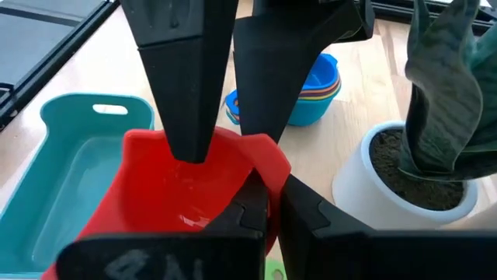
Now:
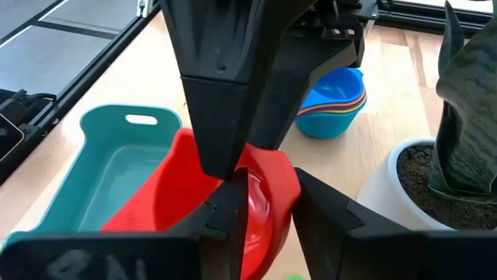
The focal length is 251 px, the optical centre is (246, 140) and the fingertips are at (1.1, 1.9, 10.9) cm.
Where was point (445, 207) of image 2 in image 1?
[413, 187]
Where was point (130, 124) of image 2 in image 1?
[98, 115]
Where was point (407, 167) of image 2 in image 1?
[379, 151]
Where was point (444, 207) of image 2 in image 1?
[413, 187]
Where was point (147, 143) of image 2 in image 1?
[118, 134]
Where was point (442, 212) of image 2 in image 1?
[411, 193]
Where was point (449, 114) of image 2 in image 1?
[417, 97]
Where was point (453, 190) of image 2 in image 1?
[421, 170]
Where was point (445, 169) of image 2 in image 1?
[413, 151]
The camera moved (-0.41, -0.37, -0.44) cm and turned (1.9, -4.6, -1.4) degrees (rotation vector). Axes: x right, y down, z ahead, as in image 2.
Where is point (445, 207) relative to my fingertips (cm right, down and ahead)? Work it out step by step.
Same point in image 1: (413, 187)
Lens distortion: small
Without the rotation = (413, 187) rotated by (-1.9, 4.6, 1.4) degrees = (444, 203)
Shift in y = 203 - 207 = -4 px, too small to triangulate
Depth by eye ~ 19.6 cm
Right of the camera ~ 15.8 cm
Down from the camera ~ 5.3 cm
From the fingertips = (right, down, depth) - fingertips = (15.8, 5.3, 19.6) - (1.1, 1.9, 10.9) = (14.7, 3.4, 8.7) cm
Is that point where the fingertips would close? no
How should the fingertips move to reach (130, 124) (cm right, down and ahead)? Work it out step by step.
Same point in image 1: (98, 115)
Lens distortion: small
Without the rotation = (98, 115) rotated by (-1.9, 4.6, 1.4) degrees = (125, 121)
Shift in x = 125 - 130 = -5 px, too small to triangulate
Depth by eye ~ 27.3 cm
Right of the camera = (x - centre x) * depth / focal length = (130 - 246) * 27.3 / 251 = -12.6 cm
Down from the camera = (y - centre y) * depth / focal length = (124 - 140) * 27.3 / 251 = -1.7 cm
From the fingertips = (right, down, depth) - fingertips = (-12.6, -1.7, 27.3) - (1.1, 1.9, 10.9) = (-13.7, -3.6, 16.4) cm
Is that point where the fingertips would close? no
